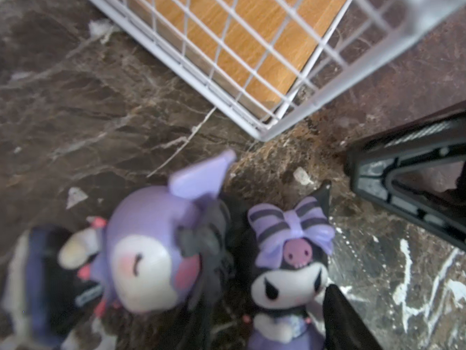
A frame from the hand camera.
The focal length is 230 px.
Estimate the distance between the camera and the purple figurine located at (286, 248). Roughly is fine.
~3 inches
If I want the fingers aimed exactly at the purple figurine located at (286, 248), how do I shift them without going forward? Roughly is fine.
Right by 0 inches and up by 1 inch
